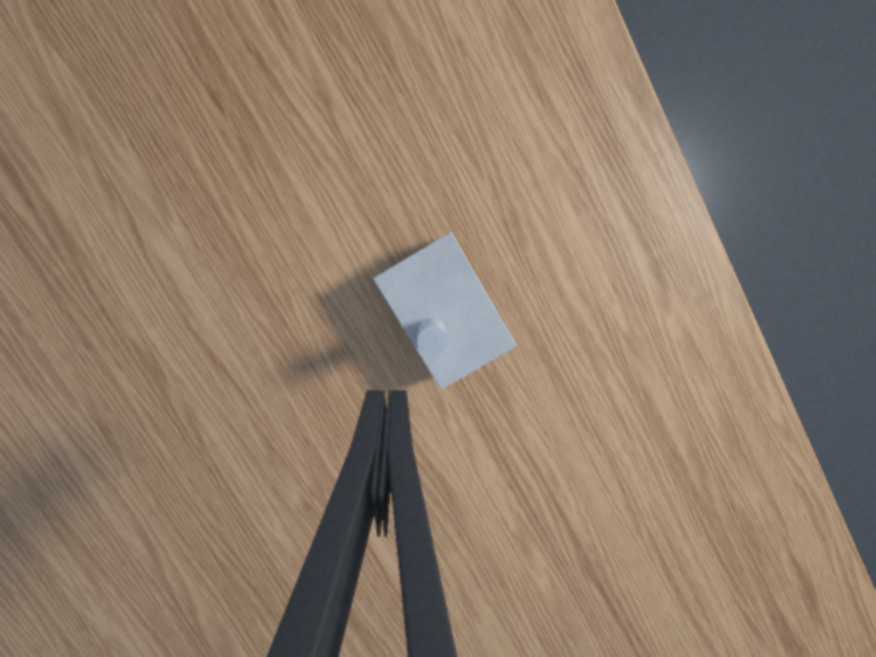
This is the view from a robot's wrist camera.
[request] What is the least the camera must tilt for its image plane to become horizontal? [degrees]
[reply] 8
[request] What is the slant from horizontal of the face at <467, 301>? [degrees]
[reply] 0
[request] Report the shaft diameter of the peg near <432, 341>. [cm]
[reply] 1.3
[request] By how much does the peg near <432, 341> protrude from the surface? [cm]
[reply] 3.4
